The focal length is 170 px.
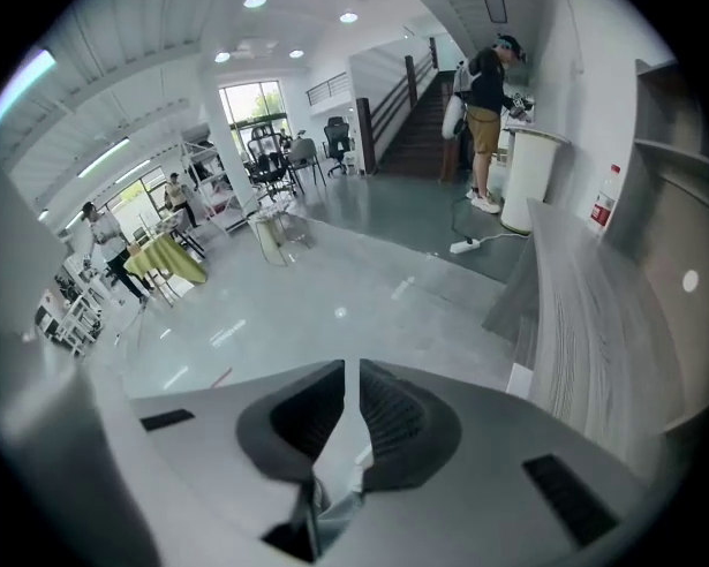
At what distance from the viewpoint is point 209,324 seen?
119.4cm

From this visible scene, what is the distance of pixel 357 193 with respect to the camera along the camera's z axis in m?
1.985

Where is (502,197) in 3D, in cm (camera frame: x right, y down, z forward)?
(162.0, -92.4, 142.9)

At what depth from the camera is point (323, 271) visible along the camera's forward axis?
4.741 feet

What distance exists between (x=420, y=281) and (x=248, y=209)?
2.712 metres

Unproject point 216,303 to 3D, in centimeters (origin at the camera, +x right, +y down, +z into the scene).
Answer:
(-130.1, 20.0, 136.9)

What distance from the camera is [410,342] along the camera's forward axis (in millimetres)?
892

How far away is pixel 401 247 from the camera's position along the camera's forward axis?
1.055 meters

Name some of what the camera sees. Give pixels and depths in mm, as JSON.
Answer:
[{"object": "round table", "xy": [277, 229], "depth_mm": 1801}]

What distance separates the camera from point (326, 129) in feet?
8.387

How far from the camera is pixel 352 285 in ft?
4.190

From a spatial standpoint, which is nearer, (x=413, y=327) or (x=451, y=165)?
(x=413, y=327)

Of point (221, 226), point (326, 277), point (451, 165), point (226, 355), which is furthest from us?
point (221, 226)

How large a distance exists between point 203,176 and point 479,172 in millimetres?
3442

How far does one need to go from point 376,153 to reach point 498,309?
9.805 feet

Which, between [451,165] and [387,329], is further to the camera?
[451,165]

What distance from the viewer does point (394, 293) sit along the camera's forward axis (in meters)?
1.157

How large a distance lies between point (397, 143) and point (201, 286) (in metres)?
3.804
